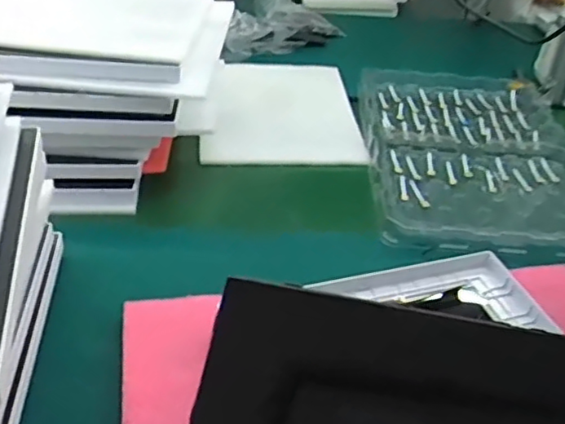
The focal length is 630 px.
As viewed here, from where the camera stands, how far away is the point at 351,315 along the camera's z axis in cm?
25.8

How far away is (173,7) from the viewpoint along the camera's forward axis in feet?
2.769

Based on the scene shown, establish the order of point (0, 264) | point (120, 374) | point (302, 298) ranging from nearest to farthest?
point (302, 298) → point (0, 264) → point (120, 374)

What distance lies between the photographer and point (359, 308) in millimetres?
257

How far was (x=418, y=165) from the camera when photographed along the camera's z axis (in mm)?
891

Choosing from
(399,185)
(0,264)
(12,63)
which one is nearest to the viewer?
(0,264)

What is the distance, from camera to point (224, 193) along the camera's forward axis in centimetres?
88.3

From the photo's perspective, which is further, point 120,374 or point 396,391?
point 120,374

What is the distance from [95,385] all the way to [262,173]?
1.330ft

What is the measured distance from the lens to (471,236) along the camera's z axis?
2.425ft

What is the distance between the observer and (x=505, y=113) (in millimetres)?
1031

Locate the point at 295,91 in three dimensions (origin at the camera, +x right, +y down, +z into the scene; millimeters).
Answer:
(22, -200, 1046)

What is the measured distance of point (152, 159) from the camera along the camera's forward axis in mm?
799

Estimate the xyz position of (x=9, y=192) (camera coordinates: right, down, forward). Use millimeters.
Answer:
(-221, -16, 509)

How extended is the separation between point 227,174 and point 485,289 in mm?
392

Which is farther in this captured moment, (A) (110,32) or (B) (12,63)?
(A) (110,32)

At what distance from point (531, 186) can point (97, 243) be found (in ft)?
1.906

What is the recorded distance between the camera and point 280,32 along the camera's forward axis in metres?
1.215

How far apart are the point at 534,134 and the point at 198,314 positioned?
0.640 metres

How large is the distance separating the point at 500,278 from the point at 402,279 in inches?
4.16

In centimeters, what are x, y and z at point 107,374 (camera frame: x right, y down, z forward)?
(-15.6, 14.5, 56.2)

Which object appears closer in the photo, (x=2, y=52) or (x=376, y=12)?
(x=2, y=52)

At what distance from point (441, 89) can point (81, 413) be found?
2.649 ft
